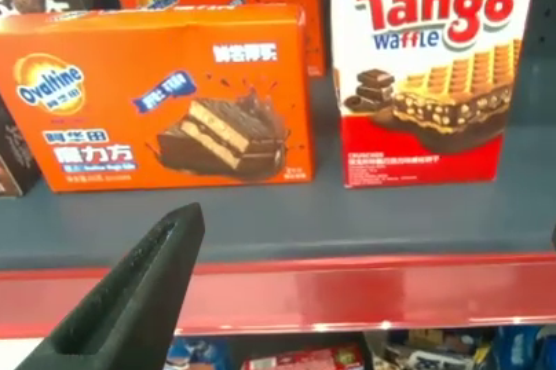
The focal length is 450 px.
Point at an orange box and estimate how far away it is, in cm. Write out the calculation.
Location: (157, 96)
Edges: (7, 105), (307, 91)
Size in pixels = √((307 − 7)² + (105 − 91)²) = 300 px
Real size ≈ 17.4 cm
Distance = focal length × real size ÷ size in pixels = 450 × 17.4 ÷ 300 = 26.1 cm
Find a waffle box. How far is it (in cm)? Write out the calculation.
Location: (427, 48)
Edges: (337, 91), (512, 91)
Size in pixels = 512 − 337 = 175 px
Real size ≈ 9.6 cm
Distance = focal length × real size ÷ size in pixels = 450 × 9.6 ÷ 175 = 24.7 cm
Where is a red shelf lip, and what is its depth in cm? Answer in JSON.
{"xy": [375, 292], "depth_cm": 24.6}
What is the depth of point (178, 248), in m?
0.108
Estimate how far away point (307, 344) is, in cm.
59.3
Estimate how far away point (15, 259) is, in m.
0.251
